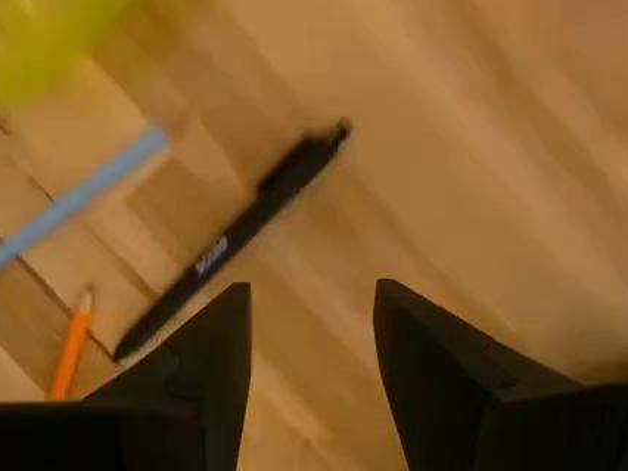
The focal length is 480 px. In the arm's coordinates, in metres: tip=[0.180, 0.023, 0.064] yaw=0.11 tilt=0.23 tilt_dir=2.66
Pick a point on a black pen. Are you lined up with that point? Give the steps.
Black pen: pixel (310, 155)
Spot straight below the gripper: (330, 220)
Offset right in the picture ≈ -0.008 m
Offset up in the picture ≈ 0.025 m
Picture right, in the arm's axes = (cos(yaw), sin(yaw)) = (cos(0.11), sin(0.11)) = (0.994, 0.110)
Picture up, in the arm's axes = (-sin(yaw), cos(yaw)) = (-0.110, 0.994)
Move = offset right × picture right + offset up × picture up = -0.008 × (0.994, 0.110) + 0.025 × (-0.110, 0.994) = (-0.011, 0.024) m
Target = tip + move = (0.180, 0.023) + (-0.011, 0.024) = (0.169, 0.047) m
Length of the move = √((-0.011)² + 0.024²) = 0.026 m
Lined up (within 0.02 m)? 0.026 ≥ 0.02, so no
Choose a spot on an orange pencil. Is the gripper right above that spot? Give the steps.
Orange pencil: pixel (81, 319)
Spot straight below the gripper: (330, 220)
Offset right in the picture ≈ -0.106 m
Offset up in the picture ≈ -0.050 m
Picture right, in the arm's axes = (cos(yaw), sin(yaw)) = (cos(0.11), sin(0.11)) = (0.994, 0.110)
Picture up, in the arm's axes = (-sin(yaw), cos(yaw)) = (-0.110, 0.994)
Move = offset right × picture right + offset up × picture up = -0.106 × (0.994, 0.110) + (-0.050) × (-0.110, 0.994) = (-0.100, -0.061) m
Target = tip + move = (0.180, 0.023) + (-0.100, -0.061) = (0.080, -0.038) m
Length of the move = √((-0.100)² + (-0.061)²) = 0.117 m
Lined up (within 0.02 m)? 0.117 ≥ 0.02, so no
